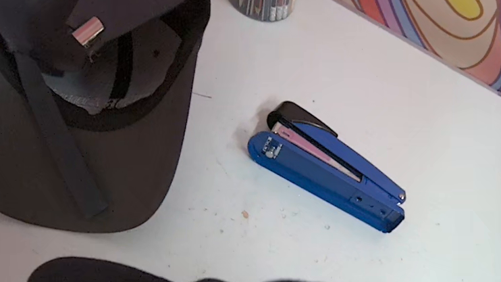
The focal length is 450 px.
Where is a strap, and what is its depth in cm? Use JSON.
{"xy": [65, 154], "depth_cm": 34.8}
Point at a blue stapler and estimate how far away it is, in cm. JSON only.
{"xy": [303, 151], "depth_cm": 41.2}
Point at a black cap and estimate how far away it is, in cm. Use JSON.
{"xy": [38, 86], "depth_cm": 35.1}
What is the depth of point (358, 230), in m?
0.423
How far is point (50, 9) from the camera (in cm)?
38.8
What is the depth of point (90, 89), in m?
0.409
